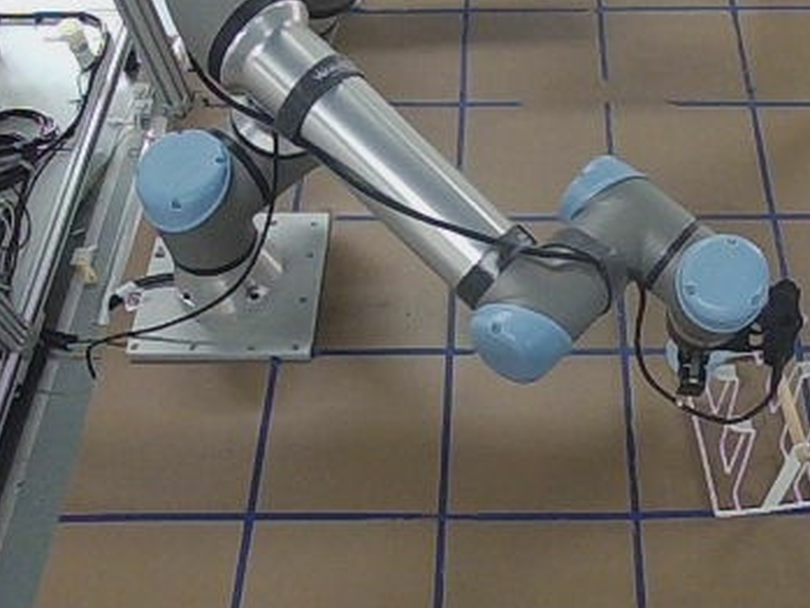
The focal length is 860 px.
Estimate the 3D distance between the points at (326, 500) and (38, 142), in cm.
177.6
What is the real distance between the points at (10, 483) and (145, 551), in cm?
117.0
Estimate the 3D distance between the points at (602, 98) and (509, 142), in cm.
18.5
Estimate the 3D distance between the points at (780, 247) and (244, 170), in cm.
75.2
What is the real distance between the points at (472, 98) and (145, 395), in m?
0.70
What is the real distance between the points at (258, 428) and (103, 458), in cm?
19.8
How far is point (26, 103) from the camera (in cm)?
235.3
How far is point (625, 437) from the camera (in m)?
1.11
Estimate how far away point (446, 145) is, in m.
1.37
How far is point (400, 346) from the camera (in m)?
1.19
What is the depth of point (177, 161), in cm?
103.3
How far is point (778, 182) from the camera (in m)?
1.33
